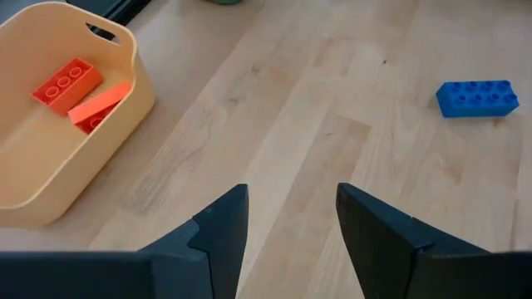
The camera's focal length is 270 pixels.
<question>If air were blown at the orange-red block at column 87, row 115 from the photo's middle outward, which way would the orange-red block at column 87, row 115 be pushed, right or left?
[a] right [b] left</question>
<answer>[b] left</answer>
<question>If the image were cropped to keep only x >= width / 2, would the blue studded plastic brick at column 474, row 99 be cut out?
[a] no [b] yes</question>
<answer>[a] no</answer>
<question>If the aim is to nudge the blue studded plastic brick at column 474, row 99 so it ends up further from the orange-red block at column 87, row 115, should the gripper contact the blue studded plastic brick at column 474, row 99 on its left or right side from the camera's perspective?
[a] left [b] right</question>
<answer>[a] left</answer>
